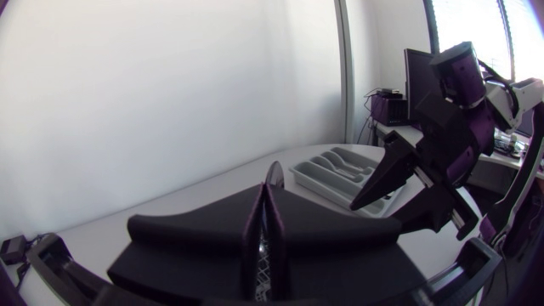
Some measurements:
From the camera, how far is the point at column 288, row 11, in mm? Somewhere near 853 mm.
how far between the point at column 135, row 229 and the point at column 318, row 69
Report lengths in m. Close to 1.19 m.
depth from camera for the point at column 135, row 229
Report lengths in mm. About 38 mm from the camera.
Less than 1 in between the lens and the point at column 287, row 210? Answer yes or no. No.
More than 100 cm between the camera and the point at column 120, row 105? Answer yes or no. No.
